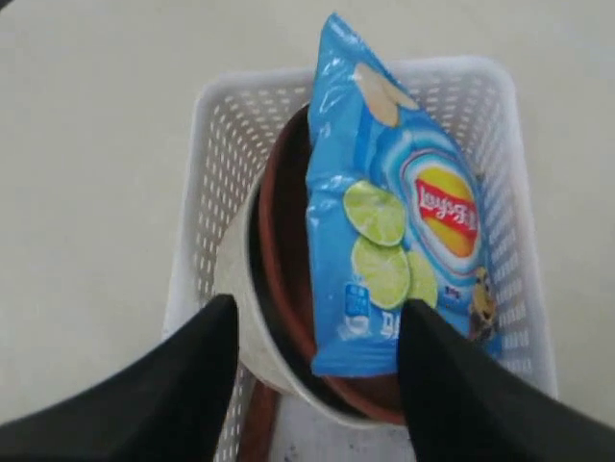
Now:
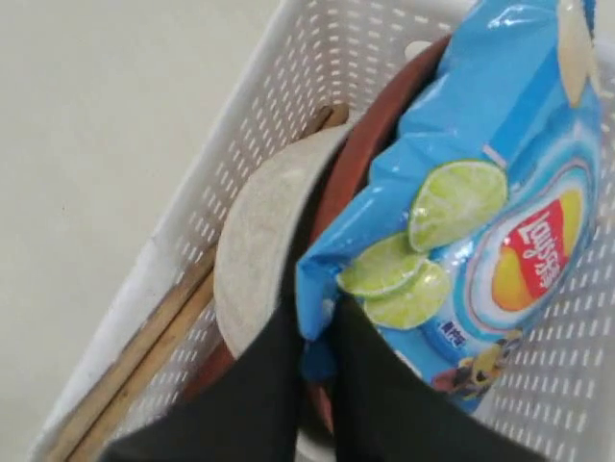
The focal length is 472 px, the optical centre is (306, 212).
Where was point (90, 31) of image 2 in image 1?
[158, 102]
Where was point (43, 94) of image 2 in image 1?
[129, 160]
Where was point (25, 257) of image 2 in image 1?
[133, 294]
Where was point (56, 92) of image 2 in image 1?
[138, 157]
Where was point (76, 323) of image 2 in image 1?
hidden
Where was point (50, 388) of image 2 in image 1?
hidden
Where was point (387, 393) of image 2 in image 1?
on the gripper
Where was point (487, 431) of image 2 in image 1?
on the gripper
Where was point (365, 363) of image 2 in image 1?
on the gripper
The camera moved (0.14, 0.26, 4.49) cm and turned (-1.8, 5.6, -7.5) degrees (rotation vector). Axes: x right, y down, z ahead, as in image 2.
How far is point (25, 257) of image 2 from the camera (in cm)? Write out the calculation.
In image 1: (133, 294)
Lens distortion: small
With the camera's turn undone = (133, 294) rotated by (1.8, -5.6, 7.5) degrees = (71, 255)
Shift in x = 71 - 25 = 46 px
Pixels from centre = 71 - 306 = -235 px
Depth = (focal length * move right - pixels from centre * move ahead) / shift = (472 * 0.14 - (-235) * 4.49) / 46 = (66.08 - (-1055.15)) / 46 = 1121.23 / 46 = 24.4 cm
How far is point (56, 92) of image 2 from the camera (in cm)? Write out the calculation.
In image 1: (138, 157)
Lens distortion: small
With the camera's turn undone = (138, 157) rotated by (1.8, -5.6, 7.5) degrees = (93, 114)
Shift in x = 93 - 56 = 37 px
Pixels from centre = 93 - 306 = -213 px
Depth = (focal length * move right - pixels from centre * move ahead) / shift = (472 * 0.14 - (-213) * 4.49) / 37 = (66.08 - (-956.37)) / 37 = 1022.45 / 37 = 27.6 cm
